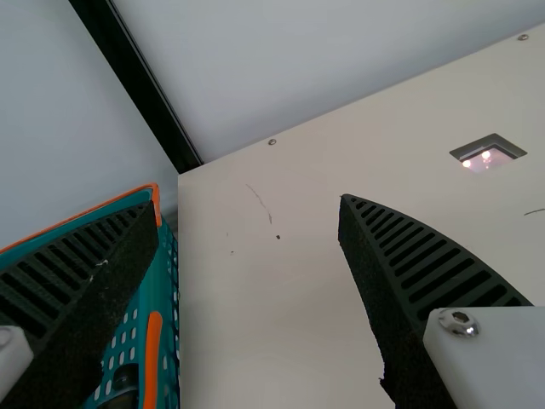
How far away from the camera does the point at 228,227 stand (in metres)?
0.43

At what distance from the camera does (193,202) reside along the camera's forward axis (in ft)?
1.59

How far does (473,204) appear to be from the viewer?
1.131 ft

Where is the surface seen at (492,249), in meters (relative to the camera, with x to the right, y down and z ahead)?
(0.205, 0.046, 0.306)

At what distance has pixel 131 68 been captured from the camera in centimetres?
44.8

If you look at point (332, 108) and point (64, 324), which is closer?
point (64, 324)

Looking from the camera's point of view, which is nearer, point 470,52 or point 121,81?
point 121,81

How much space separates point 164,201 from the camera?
597mm

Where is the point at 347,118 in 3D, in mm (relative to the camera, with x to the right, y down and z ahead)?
(116, -125, 517)

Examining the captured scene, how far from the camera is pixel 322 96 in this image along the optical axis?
581 millimetres

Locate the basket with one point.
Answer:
(153, 341)

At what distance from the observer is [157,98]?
48.3 centimetres

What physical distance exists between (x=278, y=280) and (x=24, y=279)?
11.22 inches

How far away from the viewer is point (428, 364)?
0.07 m

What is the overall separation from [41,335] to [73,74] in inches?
19.75

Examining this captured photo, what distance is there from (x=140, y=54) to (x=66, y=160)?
8.92 inches

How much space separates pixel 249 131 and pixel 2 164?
15.78 inches

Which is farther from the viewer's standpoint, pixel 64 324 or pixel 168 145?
pixel 168 145
